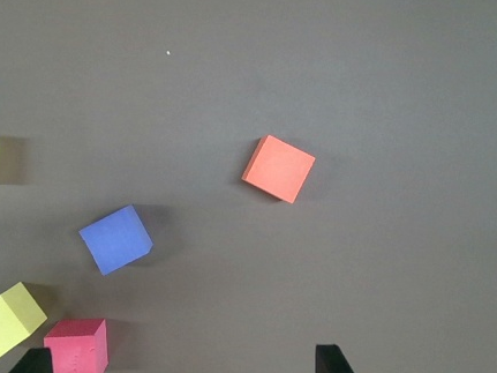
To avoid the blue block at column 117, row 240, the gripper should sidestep right.
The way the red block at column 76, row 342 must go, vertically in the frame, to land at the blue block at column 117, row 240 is up.
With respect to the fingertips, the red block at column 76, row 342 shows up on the left side of the frame.
